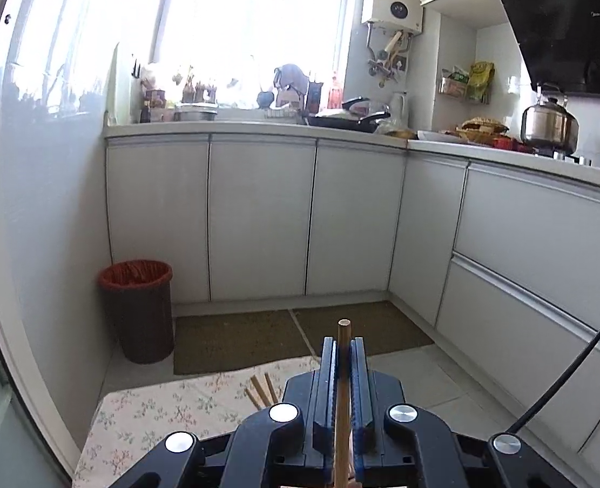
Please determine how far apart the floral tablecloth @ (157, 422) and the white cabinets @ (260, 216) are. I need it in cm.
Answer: 87
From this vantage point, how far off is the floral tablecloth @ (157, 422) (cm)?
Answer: 48
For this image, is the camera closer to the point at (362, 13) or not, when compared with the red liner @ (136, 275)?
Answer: No.
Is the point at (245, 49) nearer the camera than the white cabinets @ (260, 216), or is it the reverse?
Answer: white cabinets @ (260, 216)
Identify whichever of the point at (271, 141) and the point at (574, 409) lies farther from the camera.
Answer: point at (271, 141)
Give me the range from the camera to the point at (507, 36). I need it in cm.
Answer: 123
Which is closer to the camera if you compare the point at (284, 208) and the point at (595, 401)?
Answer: point at (595, 401)
